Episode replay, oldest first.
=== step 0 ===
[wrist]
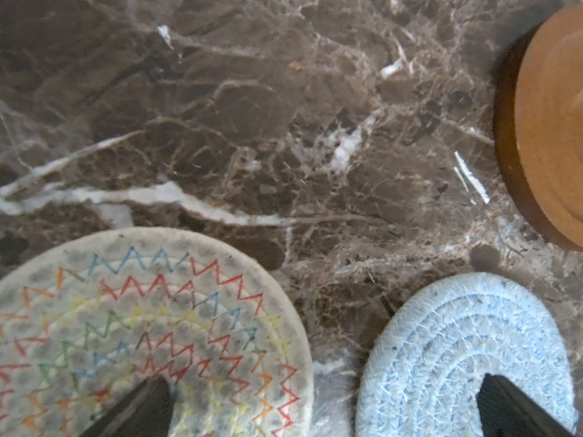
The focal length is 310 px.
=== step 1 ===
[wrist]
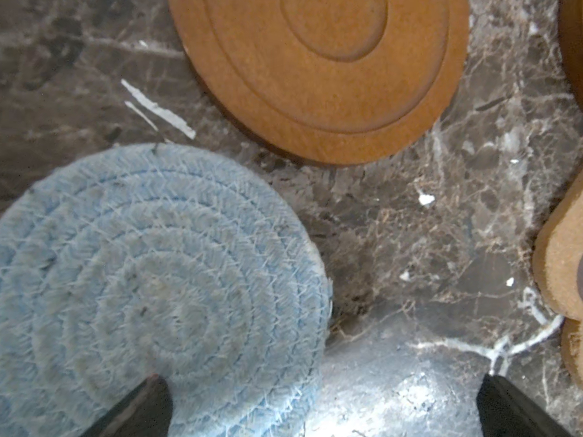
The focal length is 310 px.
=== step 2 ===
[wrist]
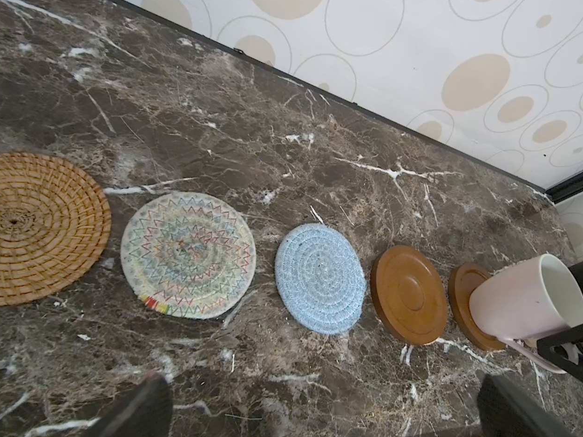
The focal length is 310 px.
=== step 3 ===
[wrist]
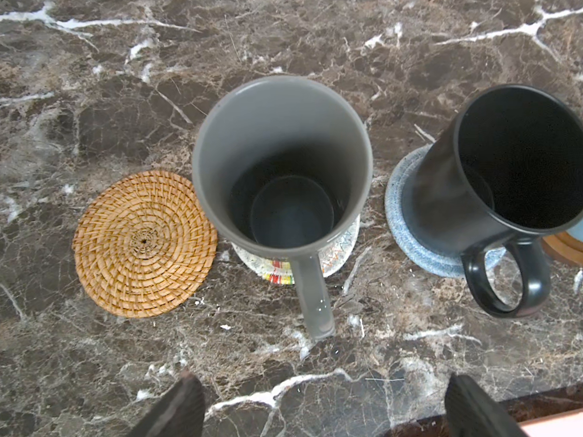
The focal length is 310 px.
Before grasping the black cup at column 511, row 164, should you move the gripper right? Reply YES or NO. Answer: YES.
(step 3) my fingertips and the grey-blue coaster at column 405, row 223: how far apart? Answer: The gap from the gripper tips to the grey-blue coaster at column 405, row 223 is around 0.180 m.
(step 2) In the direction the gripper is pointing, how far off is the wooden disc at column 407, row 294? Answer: Moving straight along its axis, the tool tip reaches the level of the wooden disc at column 407, row 294 after 0.229 m.
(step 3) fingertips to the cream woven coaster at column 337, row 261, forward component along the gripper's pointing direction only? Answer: The along-axis distance from the fingertips to the cream woven coaster at column 337, row 261 works out to 0.144 m.
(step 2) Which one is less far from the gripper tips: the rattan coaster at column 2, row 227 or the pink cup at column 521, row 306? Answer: In the comparison of the rattan coaster at column 2, row 227 and the pink cup at column 521, row 306, the gripper's nearest is the rattan coaster.
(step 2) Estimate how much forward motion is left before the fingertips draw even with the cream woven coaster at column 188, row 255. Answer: The fingertips would draw even with the cream woven coaster at column 188, row 255 after a forward move of 0.162 m.
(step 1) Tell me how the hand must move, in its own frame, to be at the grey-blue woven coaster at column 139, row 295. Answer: Your fingertips get to the grey-blue woven coaster at column 139, row 295 if you move the hand 0.056 m left, 0.025 m up and 0.015 m forward.
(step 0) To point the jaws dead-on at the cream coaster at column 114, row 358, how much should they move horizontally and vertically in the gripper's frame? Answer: Centering the claw on the cream coaster at column 114, row 358 means moving it 0.063 m left and 0.010 m up.
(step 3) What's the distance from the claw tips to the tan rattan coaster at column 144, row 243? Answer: The gap from the gripper tips to the tan rattan coaster at column 144, row 243 is around 0.208 m.
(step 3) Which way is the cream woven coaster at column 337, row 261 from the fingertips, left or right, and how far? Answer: The lateral offset of the cream woven coaster at column 337, row 261 from the gripper fingertips is 0.012 m right.
